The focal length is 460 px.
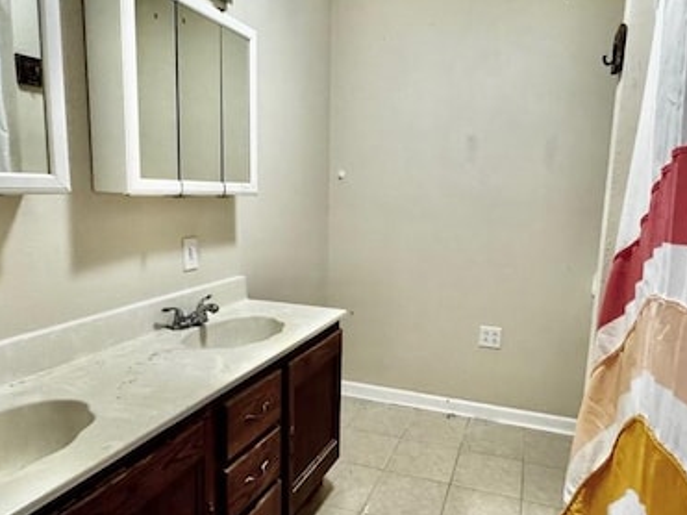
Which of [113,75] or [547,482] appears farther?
[547,482]

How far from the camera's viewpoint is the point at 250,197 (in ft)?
7.05

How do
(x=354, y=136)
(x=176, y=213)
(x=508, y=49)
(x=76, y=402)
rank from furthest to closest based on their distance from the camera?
(x=354, y=136) → (x=508, y=49) → (x=176, y=213) → (x=76, y=402)

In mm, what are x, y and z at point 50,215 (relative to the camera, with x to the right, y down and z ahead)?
(-763, -110, 1339)

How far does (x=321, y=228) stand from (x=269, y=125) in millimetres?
762

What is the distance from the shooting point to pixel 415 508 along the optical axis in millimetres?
1900

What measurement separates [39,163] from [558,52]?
225cm

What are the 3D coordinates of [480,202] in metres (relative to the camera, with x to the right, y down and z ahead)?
(0.78, -0.30, 2.50)

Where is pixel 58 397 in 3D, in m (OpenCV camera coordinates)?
(-0.65, 0.33, 1.16)

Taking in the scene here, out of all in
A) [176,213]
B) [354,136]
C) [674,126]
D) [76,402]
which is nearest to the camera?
[674,126]

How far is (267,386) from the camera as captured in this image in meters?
1.42

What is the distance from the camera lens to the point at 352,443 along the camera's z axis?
95.2 inches

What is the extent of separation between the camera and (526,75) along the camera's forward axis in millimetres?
2319

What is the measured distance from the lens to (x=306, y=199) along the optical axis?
2631 mm

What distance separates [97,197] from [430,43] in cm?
189

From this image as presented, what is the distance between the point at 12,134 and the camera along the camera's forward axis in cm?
120

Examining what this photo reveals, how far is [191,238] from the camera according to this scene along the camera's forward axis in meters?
1.84

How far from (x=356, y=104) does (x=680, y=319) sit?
2.22 m

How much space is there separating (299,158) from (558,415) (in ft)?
6.65

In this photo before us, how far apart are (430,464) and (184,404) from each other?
1.54 metres

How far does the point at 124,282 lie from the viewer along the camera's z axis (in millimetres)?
1574

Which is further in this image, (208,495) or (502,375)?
(502,375)
